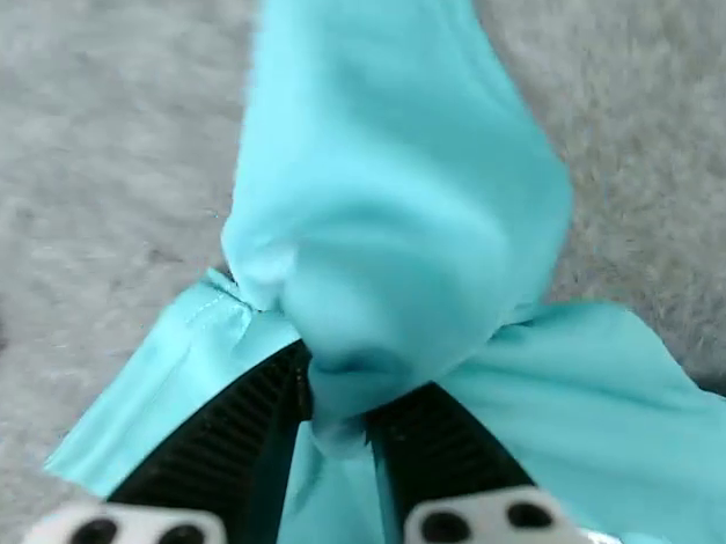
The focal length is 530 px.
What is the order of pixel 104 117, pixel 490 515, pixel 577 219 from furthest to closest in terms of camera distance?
pixel 577 219 → pixel 104 117 → pixel 490 515

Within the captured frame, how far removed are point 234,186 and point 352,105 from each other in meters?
0.047

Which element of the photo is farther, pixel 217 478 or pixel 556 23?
pixel 556 23

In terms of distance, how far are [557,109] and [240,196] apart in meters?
0.108

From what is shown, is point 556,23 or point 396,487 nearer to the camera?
point 396,487

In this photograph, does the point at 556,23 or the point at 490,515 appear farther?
the point at 556,23

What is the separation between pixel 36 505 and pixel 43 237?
115 millimetres

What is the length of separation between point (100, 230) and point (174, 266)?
0.026 meters

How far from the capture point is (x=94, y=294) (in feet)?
0.594

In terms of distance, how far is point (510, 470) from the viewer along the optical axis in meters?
0.085

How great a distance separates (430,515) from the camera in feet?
0.241

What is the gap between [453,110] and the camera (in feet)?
0.535

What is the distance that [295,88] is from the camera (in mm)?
154

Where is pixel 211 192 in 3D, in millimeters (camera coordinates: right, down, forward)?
(-50, -26, 173)

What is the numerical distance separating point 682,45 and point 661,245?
0.226 feet

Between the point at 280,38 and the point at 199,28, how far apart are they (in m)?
0.024

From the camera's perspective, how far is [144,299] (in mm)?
184

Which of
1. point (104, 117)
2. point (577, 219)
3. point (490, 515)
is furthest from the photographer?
point (577, 219)

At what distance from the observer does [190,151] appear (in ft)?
0.548

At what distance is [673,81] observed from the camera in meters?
0.176

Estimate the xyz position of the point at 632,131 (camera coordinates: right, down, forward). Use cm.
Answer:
(9.2, -4.8, 18.1)

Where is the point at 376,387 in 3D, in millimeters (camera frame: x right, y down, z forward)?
(3, 26, 119)

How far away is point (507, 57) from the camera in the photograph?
16.8 cm
